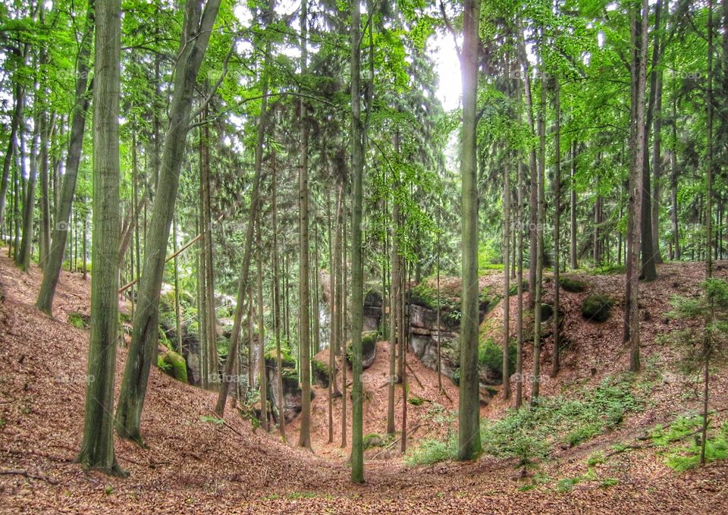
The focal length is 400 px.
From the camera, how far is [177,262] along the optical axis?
59.0 feet

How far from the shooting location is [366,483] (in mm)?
7148

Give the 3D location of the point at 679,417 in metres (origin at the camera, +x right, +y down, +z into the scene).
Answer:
(5.65, 2.87, 7.13)

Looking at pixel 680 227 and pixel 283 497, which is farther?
pixel 680 227

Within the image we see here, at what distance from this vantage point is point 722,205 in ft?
58.6

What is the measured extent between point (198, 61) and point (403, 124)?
387 centimetres

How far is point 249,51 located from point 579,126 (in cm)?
876

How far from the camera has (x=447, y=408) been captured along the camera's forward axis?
1596 centimetres

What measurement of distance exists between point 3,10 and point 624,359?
18381mm

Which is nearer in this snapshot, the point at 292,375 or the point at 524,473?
the point at 524,473

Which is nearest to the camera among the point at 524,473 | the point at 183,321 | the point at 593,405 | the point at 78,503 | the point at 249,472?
the point at 78,503

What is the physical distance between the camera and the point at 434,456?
863cm

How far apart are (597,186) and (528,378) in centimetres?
685

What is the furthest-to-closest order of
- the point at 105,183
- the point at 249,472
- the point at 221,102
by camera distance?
the point at 221,102 > the point at 249,472 > the point at 105,183

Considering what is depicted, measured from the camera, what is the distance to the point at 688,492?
5031 mm

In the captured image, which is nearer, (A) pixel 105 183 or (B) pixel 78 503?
(B) pixel 78 503

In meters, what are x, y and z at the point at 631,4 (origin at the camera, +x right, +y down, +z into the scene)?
(6.93, -6.55, 10.32)

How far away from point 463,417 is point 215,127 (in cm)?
935

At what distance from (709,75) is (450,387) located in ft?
46.5

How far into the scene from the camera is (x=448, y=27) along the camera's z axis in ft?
24.1

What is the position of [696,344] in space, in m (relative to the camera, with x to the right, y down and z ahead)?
(4.80, 1.26, 5.74)

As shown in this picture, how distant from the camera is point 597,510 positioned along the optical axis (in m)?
4.88

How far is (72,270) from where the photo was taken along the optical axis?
2031 cm
